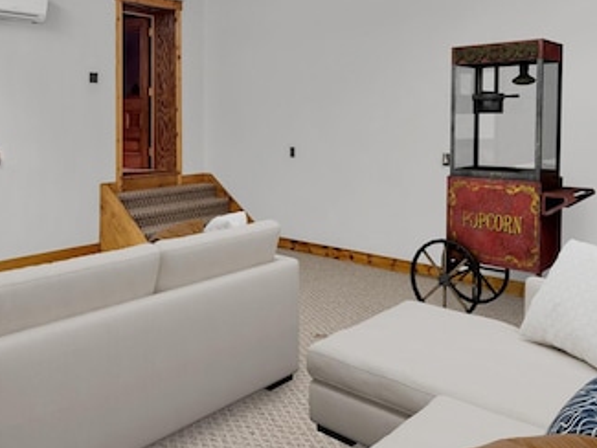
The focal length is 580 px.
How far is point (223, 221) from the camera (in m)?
3.215
